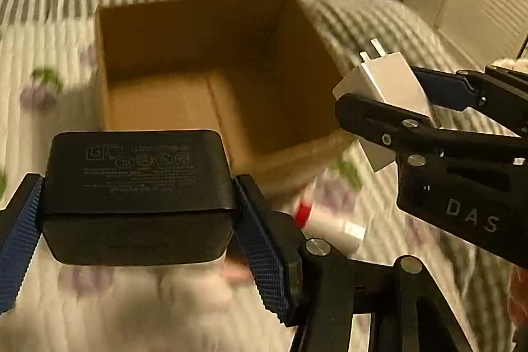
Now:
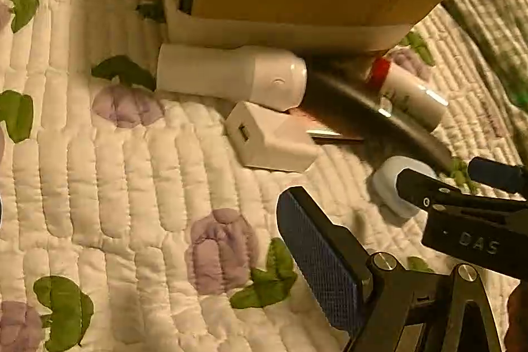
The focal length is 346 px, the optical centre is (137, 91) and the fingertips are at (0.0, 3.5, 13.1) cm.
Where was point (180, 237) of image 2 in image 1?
out of view
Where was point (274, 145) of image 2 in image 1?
[196, 302]
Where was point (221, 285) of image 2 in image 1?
out of view
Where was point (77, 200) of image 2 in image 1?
[54, 351]
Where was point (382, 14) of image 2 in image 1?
[301, 165]
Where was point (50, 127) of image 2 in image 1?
[29, 299]
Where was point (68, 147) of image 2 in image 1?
[44, 316]
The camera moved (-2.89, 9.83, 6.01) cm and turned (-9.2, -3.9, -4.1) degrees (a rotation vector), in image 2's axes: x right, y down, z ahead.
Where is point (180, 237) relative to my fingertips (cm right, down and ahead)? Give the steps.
In image 1: out of view, so can't triangulate
Estimated depth ~ 16.6 cm
Right of the camera ~ 2.2 cm
Down from the camera ~ 7.6 cm
From the fingertips = (right, down, depth) - fingertips = (2.2, 7.6, 16.6) - (0.0, 3.5, 13.1) = (2.2, 4.1, 3.5) cm
Between the fingers? no
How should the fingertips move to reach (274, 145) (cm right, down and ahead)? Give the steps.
In image 1: (196, 302)
Lens distortion: too large to triangulate
Estimated depth ~ 18.1 cm
Right of the camera ~ 7.7 cm
Down from the camera ~ 3.1 cm
From the fingertips = (right, down, depth) - fingertips = (7.7, 3.1, 18.1) - (0.0, 3.5, 13.1) = (7.7, -0.4, 5.0) cm
Between the fingers? no
